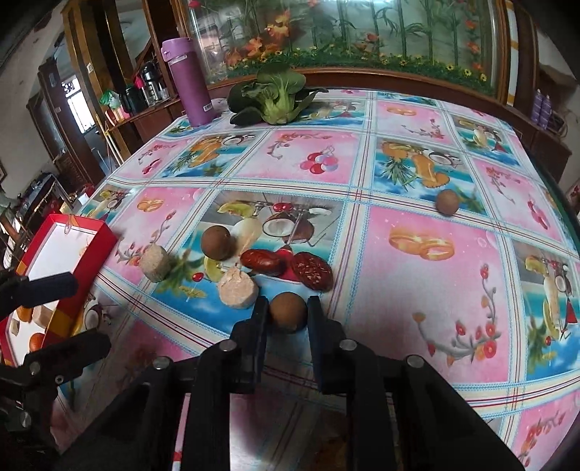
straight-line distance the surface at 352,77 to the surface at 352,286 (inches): 44.7
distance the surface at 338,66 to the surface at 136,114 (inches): 55.6
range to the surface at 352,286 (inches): 5.3
